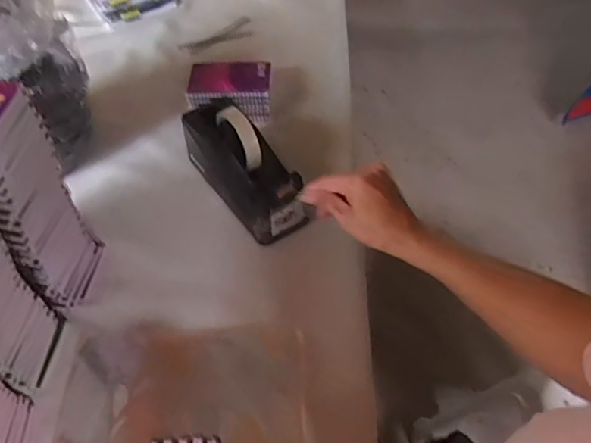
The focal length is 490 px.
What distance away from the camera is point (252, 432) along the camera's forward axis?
493 mm

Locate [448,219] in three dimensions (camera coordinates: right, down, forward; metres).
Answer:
(0.488, -0.007, 1.639)

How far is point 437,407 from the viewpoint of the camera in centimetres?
127.4

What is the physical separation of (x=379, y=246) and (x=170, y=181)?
0.344 m

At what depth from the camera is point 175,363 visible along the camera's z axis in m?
0.531

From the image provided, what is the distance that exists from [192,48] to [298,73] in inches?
8.74

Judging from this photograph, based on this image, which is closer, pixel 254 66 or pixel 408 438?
pixel 254 66

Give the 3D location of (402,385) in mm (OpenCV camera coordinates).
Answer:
(272, 424, 1317)

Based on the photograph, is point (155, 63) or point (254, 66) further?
point (155, 63)

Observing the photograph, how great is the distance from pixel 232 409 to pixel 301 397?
74 mm

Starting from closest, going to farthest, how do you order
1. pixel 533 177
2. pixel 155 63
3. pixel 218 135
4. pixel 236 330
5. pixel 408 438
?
1. pixel 236 330
2. pixel 218 135
3. pixel 155 63
4. pixel 408 438
5. pixel 533 177

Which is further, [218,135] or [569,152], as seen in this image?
[569,152]

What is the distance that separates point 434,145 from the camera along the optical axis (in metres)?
1.799

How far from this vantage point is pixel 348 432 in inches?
20.41

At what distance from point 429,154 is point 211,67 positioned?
1.186 m

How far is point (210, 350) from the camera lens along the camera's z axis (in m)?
0.537

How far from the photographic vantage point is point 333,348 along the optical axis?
22.29 inches

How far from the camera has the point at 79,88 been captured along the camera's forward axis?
62.3 centimetres

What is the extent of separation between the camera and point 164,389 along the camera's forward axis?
51.4 centimetres

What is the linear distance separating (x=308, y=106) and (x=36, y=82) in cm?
41.3

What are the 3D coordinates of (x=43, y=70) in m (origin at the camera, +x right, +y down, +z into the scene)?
(-0.320, -0.193, 0.582)

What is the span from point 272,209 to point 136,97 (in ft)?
1.360

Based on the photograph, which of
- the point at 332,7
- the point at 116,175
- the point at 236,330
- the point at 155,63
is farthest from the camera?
the point at 332,7
